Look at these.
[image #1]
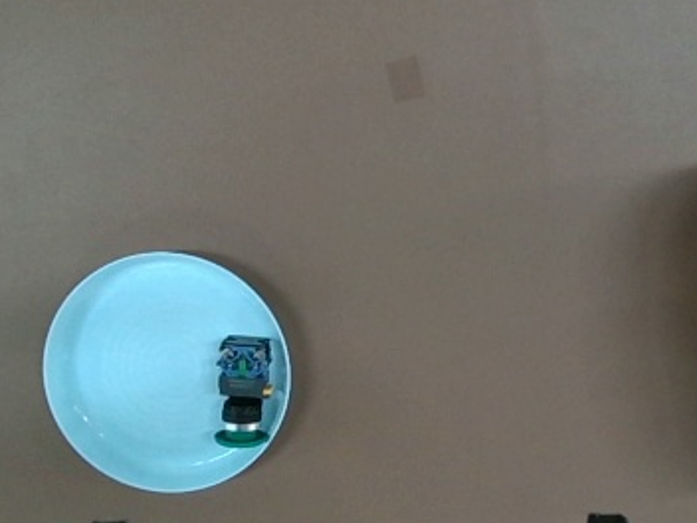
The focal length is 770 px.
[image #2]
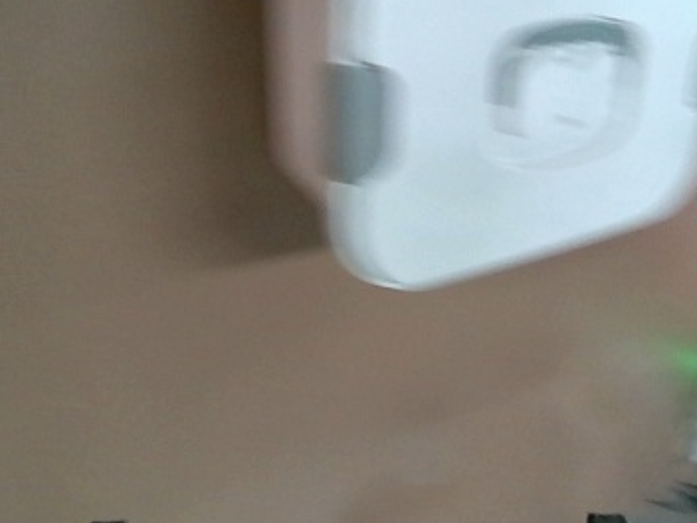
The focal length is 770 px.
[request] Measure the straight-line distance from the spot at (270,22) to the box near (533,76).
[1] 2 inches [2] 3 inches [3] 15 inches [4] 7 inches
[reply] 4
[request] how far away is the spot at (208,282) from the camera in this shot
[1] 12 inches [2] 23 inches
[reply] 2
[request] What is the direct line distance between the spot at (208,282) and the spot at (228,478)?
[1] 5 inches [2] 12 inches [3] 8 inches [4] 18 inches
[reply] 3
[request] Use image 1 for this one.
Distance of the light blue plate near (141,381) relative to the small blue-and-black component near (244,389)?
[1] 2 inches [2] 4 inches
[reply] 2
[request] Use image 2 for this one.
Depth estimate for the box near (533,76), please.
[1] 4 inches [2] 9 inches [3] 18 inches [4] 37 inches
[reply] 3
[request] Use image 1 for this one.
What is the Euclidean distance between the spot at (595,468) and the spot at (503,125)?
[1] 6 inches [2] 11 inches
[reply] 2
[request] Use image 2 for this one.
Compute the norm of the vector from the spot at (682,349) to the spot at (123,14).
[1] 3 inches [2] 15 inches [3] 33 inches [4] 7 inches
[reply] 3
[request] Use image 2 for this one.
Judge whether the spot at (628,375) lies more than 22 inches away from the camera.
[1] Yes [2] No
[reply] 1
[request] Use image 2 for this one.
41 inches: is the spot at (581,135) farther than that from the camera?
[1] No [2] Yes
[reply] 1
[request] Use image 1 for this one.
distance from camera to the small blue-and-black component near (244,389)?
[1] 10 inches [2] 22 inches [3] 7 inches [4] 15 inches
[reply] 2
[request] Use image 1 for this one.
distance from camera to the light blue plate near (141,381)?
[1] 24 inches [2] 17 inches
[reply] 1
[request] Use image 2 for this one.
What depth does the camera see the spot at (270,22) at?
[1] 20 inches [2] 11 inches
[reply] 1
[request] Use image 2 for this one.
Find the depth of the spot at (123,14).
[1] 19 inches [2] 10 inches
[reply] 1
